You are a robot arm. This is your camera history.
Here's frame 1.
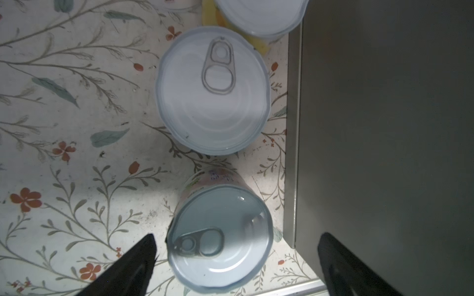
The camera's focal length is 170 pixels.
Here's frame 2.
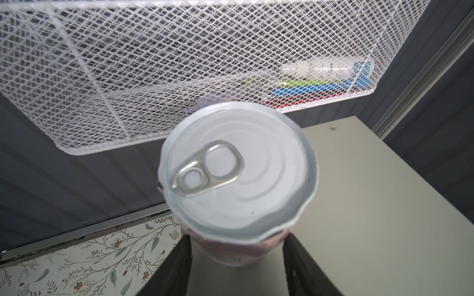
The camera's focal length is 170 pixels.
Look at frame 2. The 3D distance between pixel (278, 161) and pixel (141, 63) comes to 5 inches.
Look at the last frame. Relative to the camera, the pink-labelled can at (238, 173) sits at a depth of 3 inches.
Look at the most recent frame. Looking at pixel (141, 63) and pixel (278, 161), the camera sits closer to pixel (278, 161).
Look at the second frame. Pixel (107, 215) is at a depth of 18 inches.
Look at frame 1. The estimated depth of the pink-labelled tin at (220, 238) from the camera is 4 inches.
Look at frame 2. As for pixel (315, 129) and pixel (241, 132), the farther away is pixel (315, 129).
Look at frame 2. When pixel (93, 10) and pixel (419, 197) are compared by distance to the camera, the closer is pixel (93, 10).
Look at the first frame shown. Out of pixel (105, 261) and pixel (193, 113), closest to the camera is pixel (193, 113).
